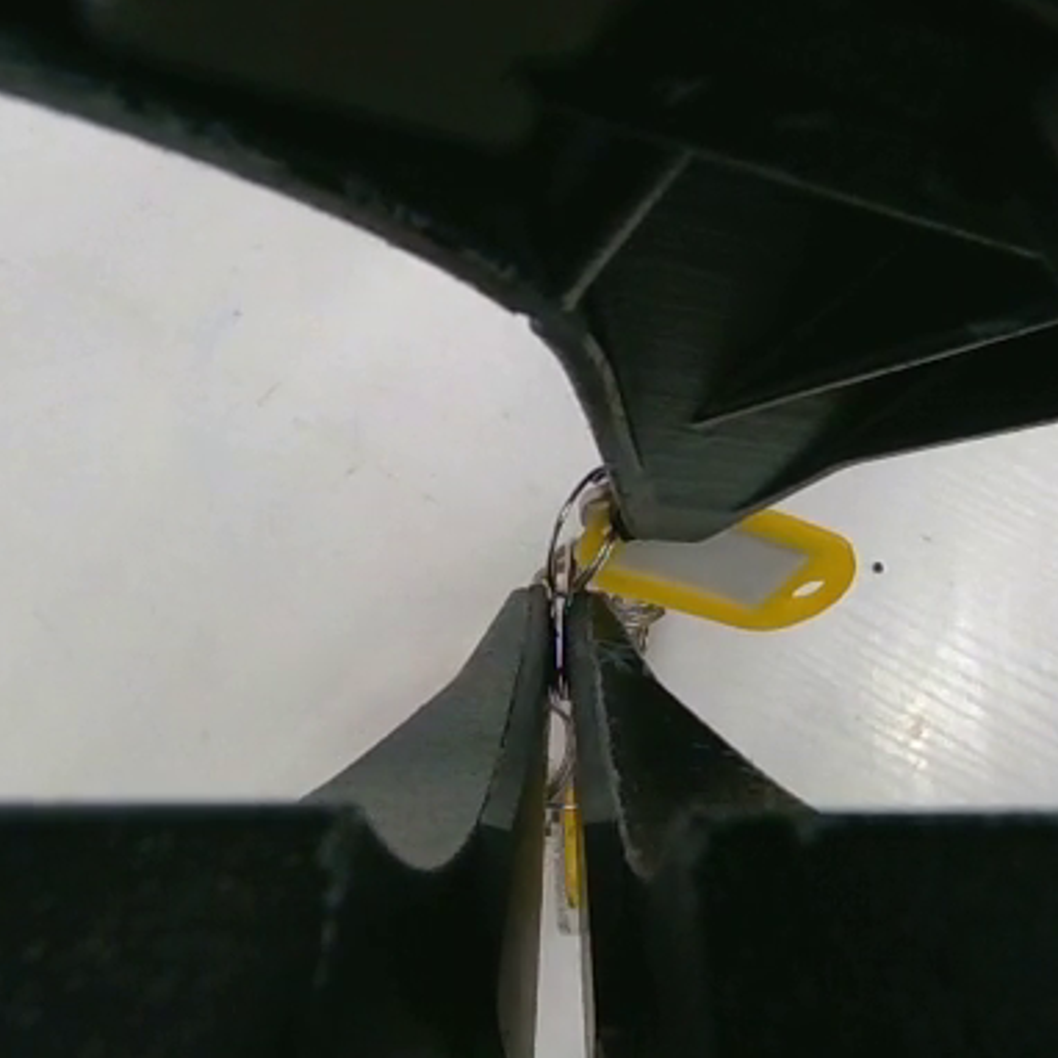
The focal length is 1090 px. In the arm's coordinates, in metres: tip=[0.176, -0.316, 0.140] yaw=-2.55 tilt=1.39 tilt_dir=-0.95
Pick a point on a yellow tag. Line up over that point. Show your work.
Yellow tag: at (776, 569)
Going straight down, the gripper lands at: (674, 817)
Offset right in the image ~ 0.030 m
Offset up in the image ~ 0.010 m
Image right, in the arm's axes = (cos(yaw), sin(yaw)) = (cos(-2.55), sin(-2.55)) = (-0.830, -0.558)
Image up, in the arm's axes = (-sin(yaw), cos(yaw)) = (0.558, -0.830)
Move = offset right * image right + offset up * image up = 0.030 * (-0.830, -0.558) + 0.010 * (0.558, -0.830) = (-0.019, -0.025) m
Target = tip + move = (0.176, -0.316) + (-0.019, -0.025) = (0.157, -0.341) m
Distance to move = sqrt((-0.019)**2 + (-0.025)**2) = 0.031 m
Lined up to begin with (within 0.02 m)? 0.031 >= 0.02, so no
